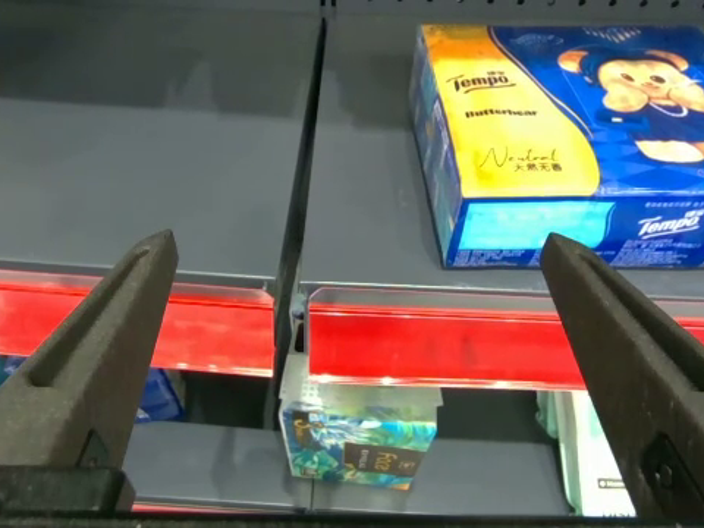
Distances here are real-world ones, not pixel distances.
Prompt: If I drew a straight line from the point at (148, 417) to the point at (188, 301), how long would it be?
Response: 45.6 cm

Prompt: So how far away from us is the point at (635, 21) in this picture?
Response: 42.0 cm

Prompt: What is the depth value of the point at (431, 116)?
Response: 24.9 cm

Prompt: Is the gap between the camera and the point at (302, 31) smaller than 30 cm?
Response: no

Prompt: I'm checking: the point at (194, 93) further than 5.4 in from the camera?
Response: yes

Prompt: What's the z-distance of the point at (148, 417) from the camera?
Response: 59.2 cm

